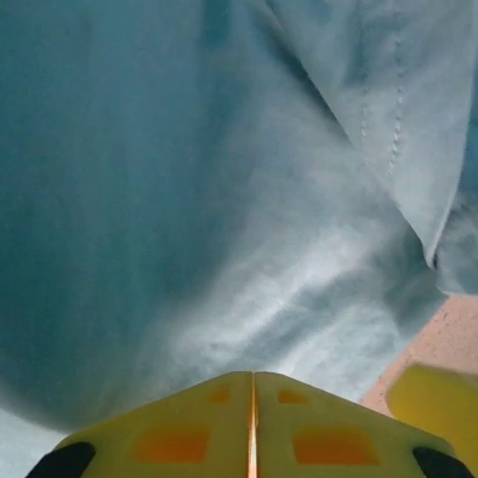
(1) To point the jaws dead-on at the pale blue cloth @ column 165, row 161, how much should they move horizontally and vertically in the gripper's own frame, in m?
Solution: Shift 0.018 m left and 0.041 m up.
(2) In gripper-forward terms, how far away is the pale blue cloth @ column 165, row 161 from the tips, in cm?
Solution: 2.2 cm or so.
